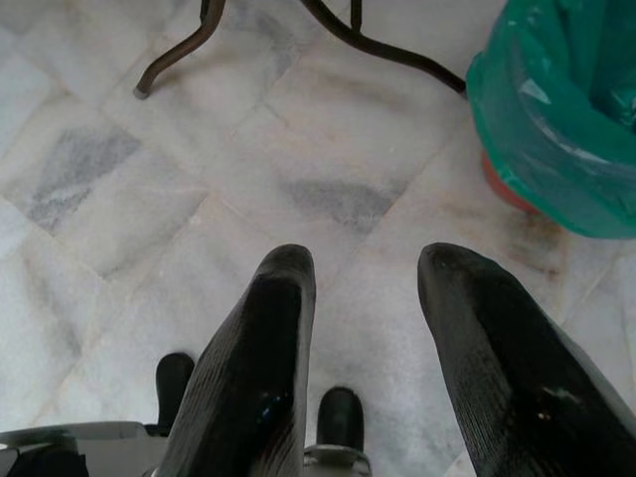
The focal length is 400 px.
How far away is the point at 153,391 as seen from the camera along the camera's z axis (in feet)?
2.167

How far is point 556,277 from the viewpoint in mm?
636

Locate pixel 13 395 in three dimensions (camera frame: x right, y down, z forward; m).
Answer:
(-0.532, 0.281, 0.693)

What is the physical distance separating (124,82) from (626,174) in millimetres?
862

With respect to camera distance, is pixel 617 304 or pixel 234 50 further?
pixel 234 50

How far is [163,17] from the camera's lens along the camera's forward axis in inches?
33.37

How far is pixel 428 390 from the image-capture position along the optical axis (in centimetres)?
61.4

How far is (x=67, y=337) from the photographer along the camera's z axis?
2.307 ft

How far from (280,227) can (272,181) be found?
87 mm

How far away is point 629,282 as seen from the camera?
62.3 centimetres

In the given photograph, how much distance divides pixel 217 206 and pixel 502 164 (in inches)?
18.67

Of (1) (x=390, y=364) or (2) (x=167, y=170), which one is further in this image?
(2) (x=167, y=170)

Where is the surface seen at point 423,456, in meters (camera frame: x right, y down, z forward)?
(0.159, 0.335, 0.598)

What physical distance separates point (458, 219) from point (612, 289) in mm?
257

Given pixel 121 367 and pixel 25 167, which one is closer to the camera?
pixel 121 367

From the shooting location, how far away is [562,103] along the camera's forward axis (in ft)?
1.338

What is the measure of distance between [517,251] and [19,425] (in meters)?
0.885

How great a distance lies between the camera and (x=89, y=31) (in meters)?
0.872

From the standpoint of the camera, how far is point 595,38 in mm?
461

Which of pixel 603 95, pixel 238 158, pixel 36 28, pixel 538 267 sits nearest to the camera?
pixel 603 95

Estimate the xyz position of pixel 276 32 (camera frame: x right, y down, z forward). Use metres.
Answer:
(-0.083, -0.400, 0.790)

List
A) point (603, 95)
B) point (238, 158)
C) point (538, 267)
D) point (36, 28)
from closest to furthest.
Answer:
point (603, 95)
point (538, 267)
point (238, 158)
point (36, 28)

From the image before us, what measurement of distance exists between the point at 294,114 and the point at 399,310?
400 millimetres
